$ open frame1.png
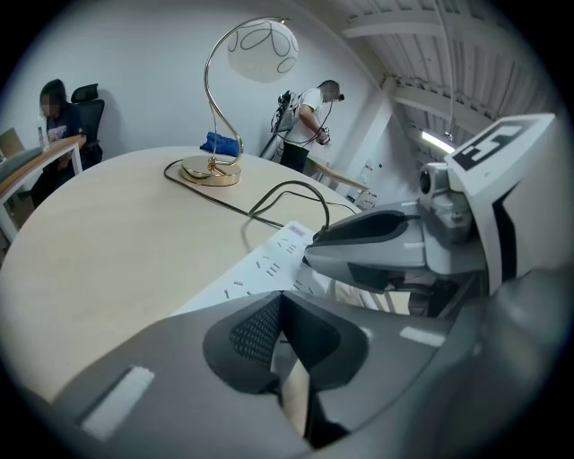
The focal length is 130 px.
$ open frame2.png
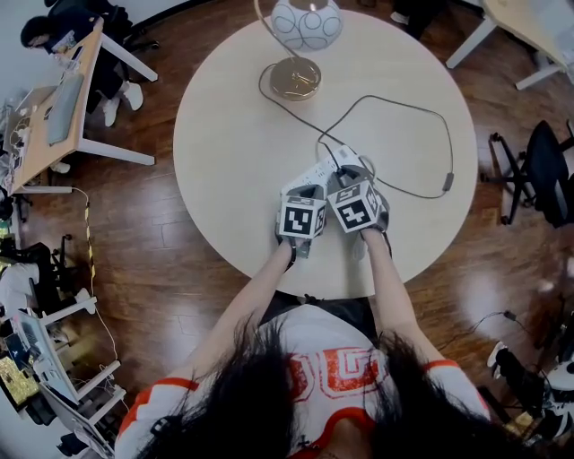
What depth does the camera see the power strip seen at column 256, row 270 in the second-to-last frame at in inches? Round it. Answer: The distance between the lens and the power strip seen at column 256, row 270 in the second-to-last frame is 5 inches.
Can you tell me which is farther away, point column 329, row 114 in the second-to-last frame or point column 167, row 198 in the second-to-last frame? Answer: Ranking point column 329, row 114 in the second-to-last frame and point column 167, row 198 in the second-to-last frame by depth, the farther comes out as point column 329, row 114 in the second-to-last frame.
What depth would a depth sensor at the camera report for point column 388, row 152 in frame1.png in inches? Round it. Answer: The range from the camera to point column 388, row 152 in frame1.png is 95 inches.
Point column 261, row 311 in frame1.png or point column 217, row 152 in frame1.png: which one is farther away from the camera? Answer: Out of point column 261, row 311 in frame1.png and point column 217, row 152 in frame1.png, the one further from the camera is point column 217, row 152 in frame1.png.
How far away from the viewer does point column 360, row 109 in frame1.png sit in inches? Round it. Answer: The distance between the lens and point column 360, row 109 in frame1.png is 62 inches.
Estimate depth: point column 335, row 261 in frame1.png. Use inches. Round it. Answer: The depth of point column 335, row 261 in frame1.png is 4 inches.
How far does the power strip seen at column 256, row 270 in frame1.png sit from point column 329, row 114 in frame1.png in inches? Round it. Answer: The distance separating point column 329, row 114 in frame1.png and the power strip seen at column 256, row 270 in frame1.png is roughly 84 inches.
